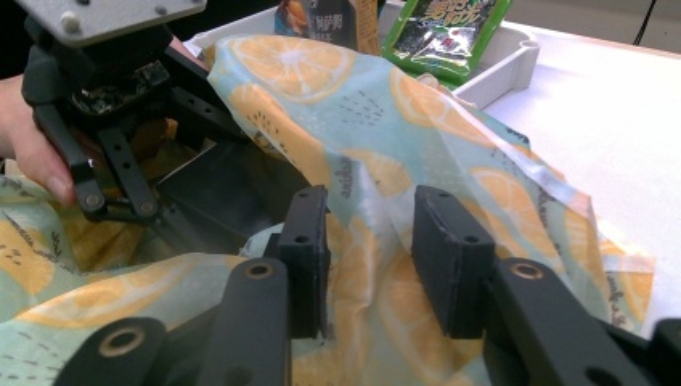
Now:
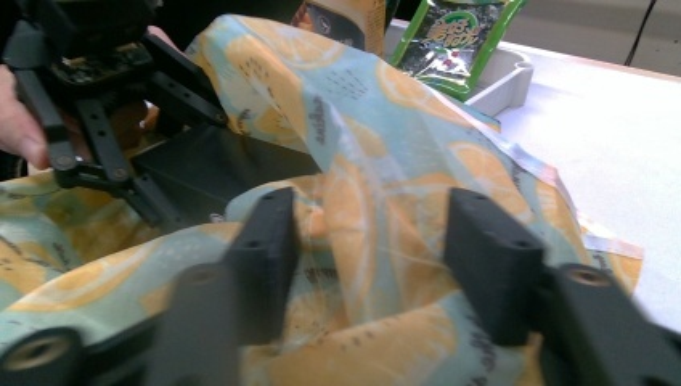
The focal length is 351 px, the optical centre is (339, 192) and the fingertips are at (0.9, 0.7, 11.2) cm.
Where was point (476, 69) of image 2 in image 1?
[477, 49]
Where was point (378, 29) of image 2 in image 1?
[370, 3]
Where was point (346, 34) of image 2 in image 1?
[335, 10]
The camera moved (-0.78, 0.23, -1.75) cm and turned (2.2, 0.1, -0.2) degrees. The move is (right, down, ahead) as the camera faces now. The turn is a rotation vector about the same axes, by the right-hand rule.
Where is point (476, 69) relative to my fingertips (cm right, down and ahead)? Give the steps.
Match in image 1: (477, 49)
Lens distortion: small
Without the rotation = (477, 49) rotated by (-2.2, -0.1, 0.2) degrees = (475, 65)
Disparity in y = 65 - 69 = -4 px, too small to triangulate
Depth by eye ≈ 32.1 cm
Right of the camera = (x - centre x) * depth / focal length = (476 - 339) * 32.1 / 351 = 12.5 cm
Down from the camera = (y - centre y) * depth / focal length = (69 - 192) * 32.1 / 351 = -11.2 cm
Offset = (right, down, depth) - fingertips = (12.5, -11.2, 32.1) - (0.9, 0.7, 11.2) = (11.6, -11.9, 20.9) cm
Between the fingers? no
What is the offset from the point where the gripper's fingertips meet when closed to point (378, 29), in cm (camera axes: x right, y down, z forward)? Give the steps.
Match in image 1: (370, 3)
Lens distortion: small
Without the rotation = (370, 3) rotated by (-2.2, -0.1, 0.2) degrees = (369, 20)
Disparity in x = 369 - 378 = -9 px, too small to triangulate
Depth by eye ≈ 25.9 cm
Right of the camera = (x - centre x) * depth / focal length = (378 - 339) * 25.9 / 351 = 2.9 cm
Down from the camera = (y - centre y) * depth / focal length = (29 - 192) * 25.9 / 351 = -12.0 cm
Offset = (right, down, depth) - fingertips = (2.9, -12.0, 25.9) - (0.9, 0.7, 11.2) = (2.0, -12.7, 14.7) cm
Between the fingers? no
